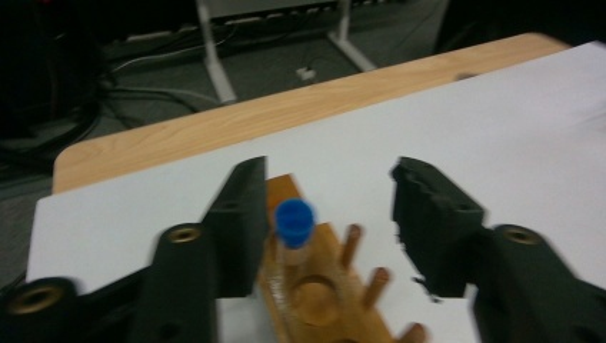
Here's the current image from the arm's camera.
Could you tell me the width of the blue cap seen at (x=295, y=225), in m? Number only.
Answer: 0.015
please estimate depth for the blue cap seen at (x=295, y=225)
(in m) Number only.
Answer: 0.124
